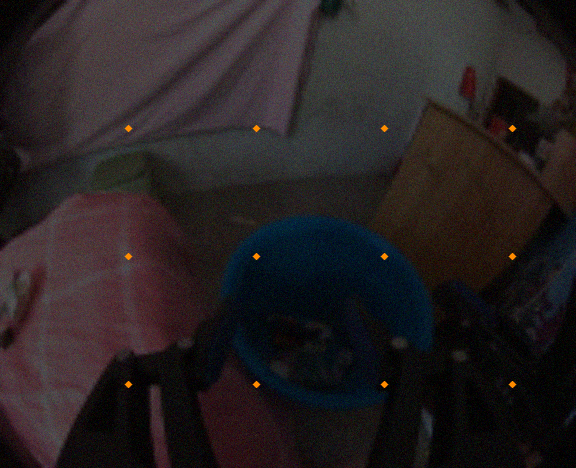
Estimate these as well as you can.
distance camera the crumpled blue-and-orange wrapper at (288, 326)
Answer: about 42.8cm
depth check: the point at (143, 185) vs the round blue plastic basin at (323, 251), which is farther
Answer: the point at (143, 185)
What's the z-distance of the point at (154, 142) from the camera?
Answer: about 74.1cm
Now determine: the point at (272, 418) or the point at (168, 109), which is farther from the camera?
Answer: the point at (168, 109)
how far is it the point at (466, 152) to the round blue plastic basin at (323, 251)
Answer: about 41.1cm
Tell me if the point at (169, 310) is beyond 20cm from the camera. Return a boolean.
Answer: false
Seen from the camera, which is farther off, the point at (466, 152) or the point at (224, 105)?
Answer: the point at (224, 105)
